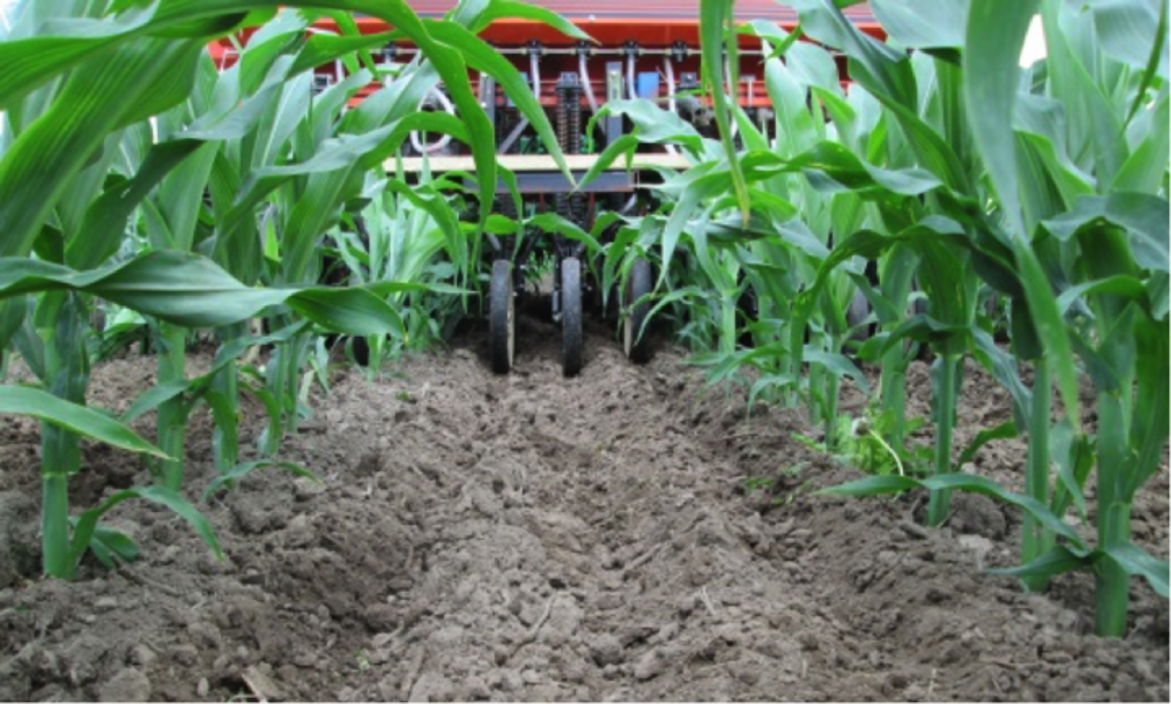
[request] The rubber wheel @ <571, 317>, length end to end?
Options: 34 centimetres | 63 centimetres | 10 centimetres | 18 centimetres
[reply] 34 centimetres
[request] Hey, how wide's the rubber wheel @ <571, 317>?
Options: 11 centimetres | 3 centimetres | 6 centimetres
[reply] 6 centimetres
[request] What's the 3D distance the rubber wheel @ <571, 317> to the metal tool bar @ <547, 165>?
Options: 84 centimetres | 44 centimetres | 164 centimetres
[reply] 44 centimetres
